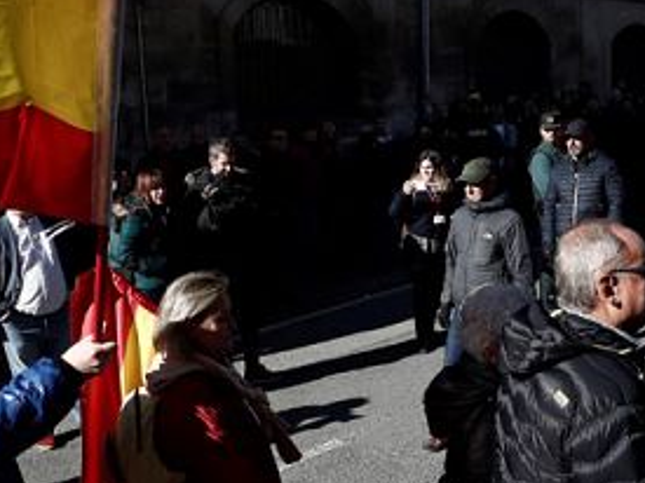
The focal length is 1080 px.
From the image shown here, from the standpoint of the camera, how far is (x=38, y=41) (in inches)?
111

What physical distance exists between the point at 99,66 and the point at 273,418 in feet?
3.93

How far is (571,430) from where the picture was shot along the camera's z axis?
2.29 metres

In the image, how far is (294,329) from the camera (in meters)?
9.29

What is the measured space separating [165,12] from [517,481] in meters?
10.3

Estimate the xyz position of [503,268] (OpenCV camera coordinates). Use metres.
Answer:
(1.05, 0.16, 6.14)

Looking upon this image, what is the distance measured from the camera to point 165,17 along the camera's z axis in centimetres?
1210

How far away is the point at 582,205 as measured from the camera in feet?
23.4

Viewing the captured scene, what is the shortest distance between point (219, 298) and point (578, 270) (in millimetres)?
1155

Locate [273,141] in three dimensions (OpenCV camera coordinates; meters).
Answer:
(-0.45, -0.96, 10.61)

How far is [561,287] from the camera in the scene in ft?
8.14

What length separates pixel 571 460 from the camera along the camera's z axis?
2297mm

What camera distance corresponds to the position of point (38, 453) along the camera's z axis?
6.43 meters

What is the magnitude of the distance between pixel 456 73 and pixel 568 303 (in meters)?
13.8

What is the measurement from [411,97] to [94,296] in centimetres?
1281

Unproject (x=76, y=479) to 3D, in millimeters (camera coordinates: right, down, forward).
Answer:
(-1291, 1271, 5894)

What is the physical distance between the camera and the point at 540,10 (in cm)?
1761
